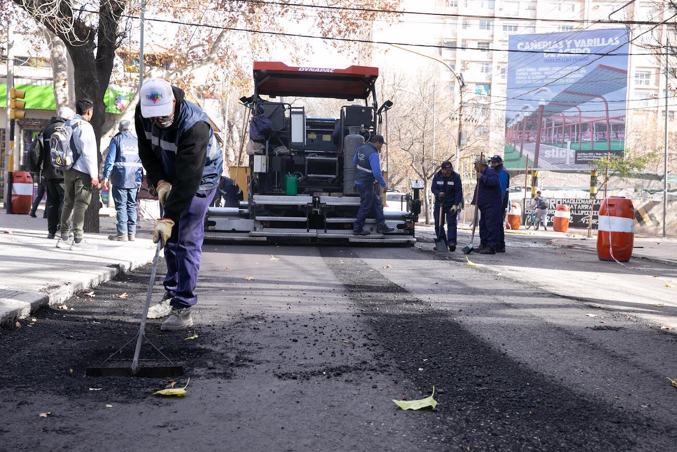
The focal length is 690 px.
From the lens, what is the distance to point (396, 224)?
1305 cm

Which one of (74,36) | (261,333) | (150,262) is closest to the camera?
(261,333)

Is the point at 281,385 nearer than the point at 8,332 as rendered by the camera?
Yes

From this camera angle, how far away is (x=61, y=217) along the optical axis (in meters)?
9.29

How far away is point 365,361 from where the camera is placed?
4.01 meters

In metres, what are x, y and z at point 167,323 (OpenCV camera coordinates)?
(-1.19, 0.68, 4.79)

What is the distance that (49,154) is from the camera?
1079cm

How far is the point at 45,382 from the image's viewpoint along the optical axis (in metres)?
3.47

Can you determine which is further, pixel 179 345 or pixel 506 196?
pixel 506 196

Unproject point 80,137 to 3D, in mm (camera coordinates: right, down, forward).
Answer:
(-3296, -1126, 8781)

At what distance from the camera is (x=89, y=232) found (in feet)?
41.3

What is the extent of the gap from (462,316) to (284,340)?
5.73 feet

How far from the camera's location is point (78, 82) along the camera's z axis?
1227cm

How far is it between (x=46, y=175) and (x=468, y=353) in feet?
27.4

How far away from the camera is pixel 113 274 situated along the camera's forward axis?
7.45 m

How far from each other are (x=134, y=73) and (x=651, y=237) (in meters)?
21.7

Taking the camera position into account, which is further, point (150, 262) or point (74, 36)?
point (74, 36)

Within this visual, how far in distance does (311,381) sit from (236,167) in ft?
40.8

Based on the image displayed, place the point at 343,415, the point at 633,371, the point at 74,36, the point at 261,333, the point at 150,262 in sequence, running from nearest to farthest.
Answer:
the point at 343,415, the point at 633,371, the point at 261,333, the point at 150,262, the point at 74,36

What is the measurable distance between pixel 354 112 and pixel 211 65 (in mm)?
12188

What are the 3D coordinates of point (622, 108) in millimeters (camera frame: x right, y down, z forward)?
(23536, -9751, 56844)

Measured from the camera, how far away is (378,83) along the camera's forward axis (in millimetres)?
47219

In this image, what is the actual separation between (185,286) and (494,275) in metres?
4.80
